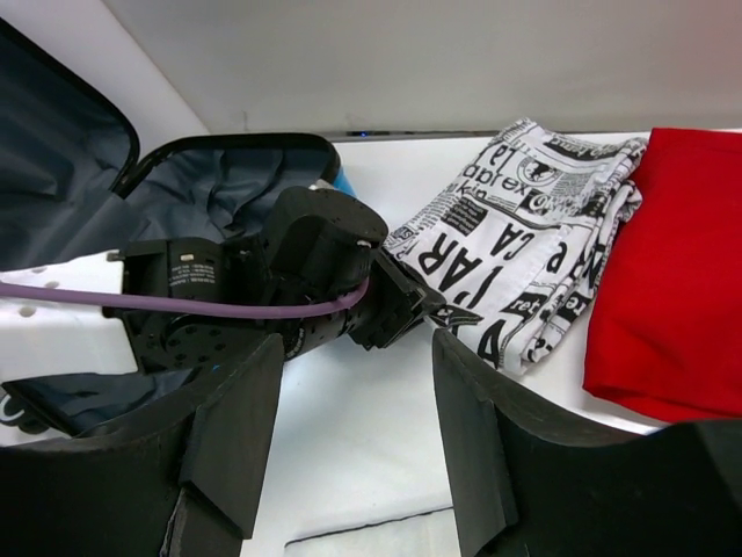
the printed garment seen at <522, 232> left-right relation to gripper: Right
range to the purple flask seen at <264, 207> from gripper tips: Not found
